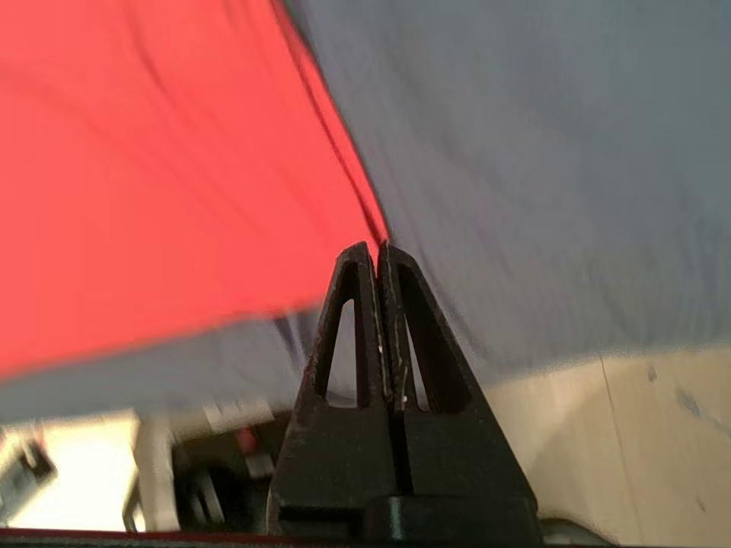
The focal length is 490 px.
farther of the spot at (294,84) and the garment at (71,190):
garment at (71,190)
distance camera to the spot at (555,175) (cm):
25
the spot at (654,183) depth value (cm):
24
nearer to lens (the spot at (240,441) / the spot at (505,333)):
spot at (505,333)
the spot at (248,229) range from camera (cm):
28
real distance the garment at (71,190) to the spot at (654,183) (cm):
33
